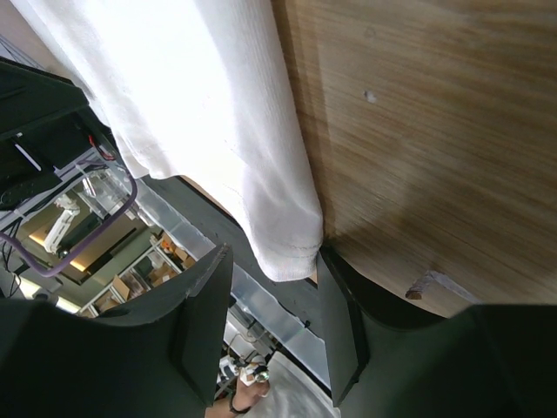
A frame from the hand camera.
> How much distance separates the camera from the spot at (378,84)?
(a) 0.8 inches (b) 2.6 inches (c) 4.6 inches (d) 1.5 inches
b
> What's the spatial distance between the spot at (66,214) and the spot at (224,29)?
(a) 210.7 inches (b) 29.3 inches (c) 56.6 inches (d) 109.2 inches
c
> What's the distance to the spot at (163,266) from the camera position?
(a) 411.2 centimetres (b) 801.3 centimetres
a
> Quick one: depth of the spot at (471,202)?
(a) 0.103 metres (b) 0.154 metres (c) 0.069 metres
c
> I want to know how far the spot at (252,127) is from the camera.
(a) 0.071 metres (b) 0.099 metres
b
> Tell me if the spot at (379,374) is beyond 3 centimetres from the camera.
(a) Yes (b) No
a
